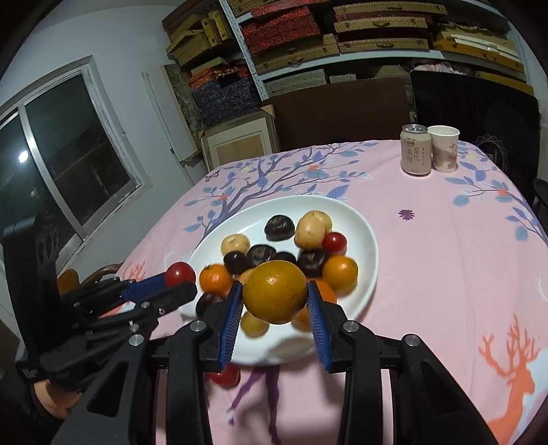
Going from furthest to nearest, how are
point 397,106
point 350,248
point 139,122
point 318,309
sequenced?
point 139,122, point 397,106, point 350,248, point 318,309

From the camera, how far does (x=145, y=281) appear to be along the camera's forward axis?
16.3 cm

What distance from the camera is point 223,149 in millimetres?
1437

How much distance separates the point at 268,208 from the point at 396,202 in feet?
0.707

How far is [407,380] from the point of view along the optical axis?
0.158ft

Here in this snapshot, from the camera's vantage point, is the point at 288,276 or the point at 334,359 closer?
the point at 334,359

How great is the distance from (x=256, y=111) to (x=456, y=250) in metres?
1.364

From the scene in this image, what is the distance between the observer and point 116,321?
0.096 m

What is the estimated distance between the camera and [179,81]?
48.50 inches

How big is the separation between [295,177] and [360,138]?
0.884 m

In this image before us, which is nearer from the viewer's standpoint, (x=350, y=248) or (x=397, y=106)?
(x=350, y=248)

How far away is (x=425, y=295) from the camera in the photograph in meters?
0.177

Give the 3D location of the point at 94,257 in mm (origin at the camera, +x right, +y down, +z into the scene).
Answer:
(-1089, 147, 915)

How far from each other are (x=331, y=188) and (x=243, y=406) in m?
0.372

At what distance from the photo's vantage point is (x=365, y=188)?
1.155 feet

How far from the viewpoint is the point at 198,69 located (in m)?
1.204

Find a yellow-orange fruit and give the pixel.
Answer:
[275,291]

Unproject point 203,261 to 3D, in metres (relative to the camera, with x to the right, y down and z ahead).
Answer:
(-0.110, 0.042, 0.308)
